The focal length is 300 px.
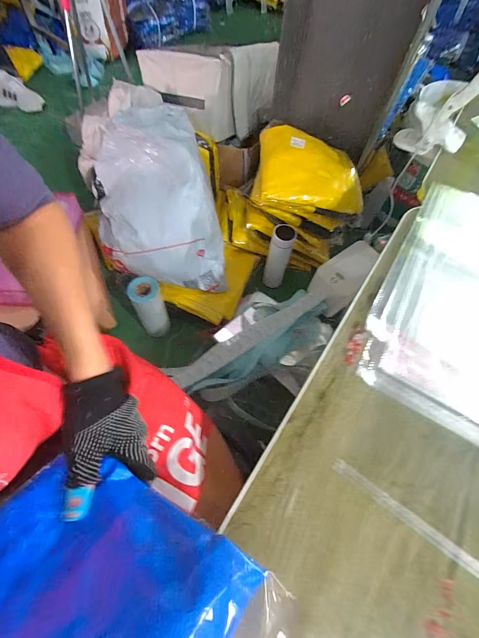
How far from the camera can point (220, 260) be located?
2.849ft

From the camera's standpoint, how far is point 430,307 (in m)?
0.446

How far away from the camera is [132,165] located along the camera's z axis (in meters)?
0.767

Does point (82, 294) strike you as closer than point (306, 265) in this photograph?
Yes

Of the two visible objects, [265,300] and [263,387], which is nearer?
[263,387]

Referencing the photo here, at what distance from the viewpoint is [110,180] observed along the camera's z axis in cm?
79.8

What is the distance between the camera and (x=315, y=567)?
299 mm

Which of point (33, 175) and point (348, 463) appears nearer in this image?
point (33, 175)

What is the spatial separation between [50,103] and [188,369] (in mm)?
1386

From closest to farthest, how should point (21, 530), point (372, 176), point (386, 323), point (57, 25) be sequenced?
point (21, 530)
point (386, 323)
point (372, 176)
point (57, 25)

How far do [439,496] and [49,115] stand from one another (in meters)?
1.785

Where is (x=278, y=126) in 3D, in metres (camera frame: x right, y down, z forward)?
(0.105, -0.522, 0.814)

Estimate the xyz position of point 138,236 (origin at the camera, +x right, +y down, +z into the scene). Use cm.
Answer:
(-25.6, -20.9, 75.9)

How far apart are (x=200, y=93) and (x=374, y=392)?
0.876 metres

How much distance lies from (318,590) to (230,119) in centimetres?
104.4

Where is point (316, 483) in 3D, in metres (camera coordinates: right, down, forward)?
(0.086, 0.184, 0.334)

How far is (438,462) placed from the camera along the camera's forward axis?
13.96 inches

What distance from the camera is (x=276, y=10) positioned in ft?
6.404

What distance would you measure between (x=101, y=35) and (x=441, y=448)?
1.982m

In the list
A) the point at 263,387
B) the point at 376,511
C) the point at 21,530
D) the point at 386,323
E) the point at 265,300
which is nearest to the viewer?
the point at 21,530

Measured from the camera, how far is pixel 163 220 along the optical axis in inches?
29.70

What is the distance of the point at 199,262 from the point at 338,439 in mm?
594

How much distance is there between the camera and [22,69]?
1307mm
